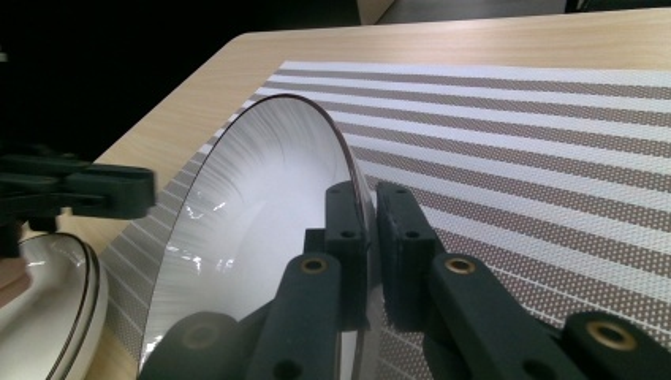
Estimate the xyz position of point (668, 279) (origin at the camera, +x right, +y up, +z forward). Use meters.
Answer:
(0.139, -0.038, 0.142)

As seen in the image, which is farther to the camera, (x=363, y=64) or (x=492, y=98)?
(x=363, y=64)

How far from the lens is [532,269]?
0.16 m

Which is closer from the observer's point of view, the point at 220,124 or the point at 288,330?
the point at 288,330

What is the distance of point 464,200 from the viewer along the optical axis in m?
0.20

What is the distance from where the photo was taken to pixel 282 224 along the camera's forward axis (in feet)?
0.55

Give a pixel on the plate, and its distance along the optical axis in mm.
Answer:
(261, 206), 177 mm

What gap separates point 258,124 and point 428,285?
12.7 cm

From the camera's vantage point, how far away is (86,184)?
0.620ft

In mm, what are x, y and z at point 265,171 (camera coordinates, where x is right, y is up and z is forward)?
(-36, 9, 178)

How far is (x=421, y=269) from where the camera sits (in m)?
0.08

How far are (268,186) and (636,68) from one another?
0.794ft

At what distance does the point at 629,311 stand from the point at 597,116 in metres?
0.12

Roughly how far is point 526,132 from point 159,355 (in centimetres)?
22.9

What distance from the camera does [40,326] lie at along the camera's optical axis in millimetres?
246

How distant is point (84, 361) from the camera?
0.19 m

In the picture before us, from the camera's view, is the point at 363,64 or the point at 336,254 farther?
the point at 363,64

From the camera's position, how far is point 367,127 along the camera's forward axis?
0.896 feet
